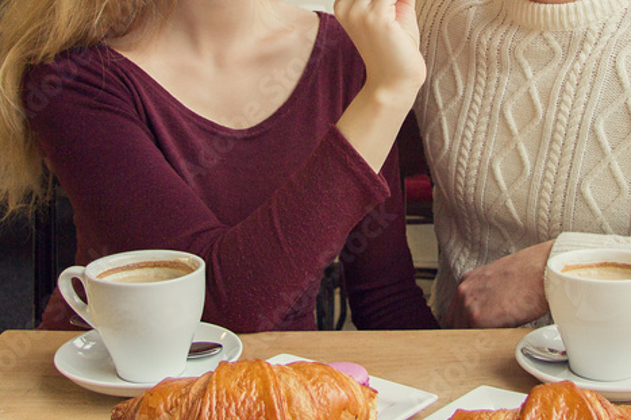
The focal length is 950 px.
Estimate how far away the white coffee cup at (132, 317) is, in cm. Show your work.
Edge pixels: (58, 290), (205, 290)
Actual size across the line of sight: about 13.5 cm
Size in the image = 205 - 58 = 147 px
Depth = focal length * actual size / size in the image = 950 * 13.5 / 147 = 87.2 cm
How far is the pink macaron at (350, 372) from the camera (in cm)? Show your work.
Edge pixels: (330, 362), (369, 385)
Actual size across the line of sight: about 4.0 cm
Size in the image = sqrt((369 - 330)^2 + (385 - 362)^2) = 45 px
Depth = focal length * actual size / size in the image = 950 * 4.0 / 45 = 84.4 cm
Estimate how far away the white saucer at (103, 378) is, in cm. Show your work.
Edge pixels: (53, 363), (242, 350)
Actual size across the line of sight: about 18.6 cm
Size in the image = sqrt((242 - 53)^2 + (363 - 350)^2) = 189 px
Depth = focal length * actual size / size in the image = 950 * 18.6 / 189 = 93.5 cm
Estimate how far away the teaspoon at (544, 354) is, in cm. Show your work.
Edge pixels: (521, 349), (568, 358)
Actual size across the line of sight: about 4.6 cm
Size in the image = sqrt((568 - 521)^2 + (358 - 349)^2) = 48 px
Depth = focal length * actual size / size in the image = 950 * 4.6 / 48 = 91.0 cm
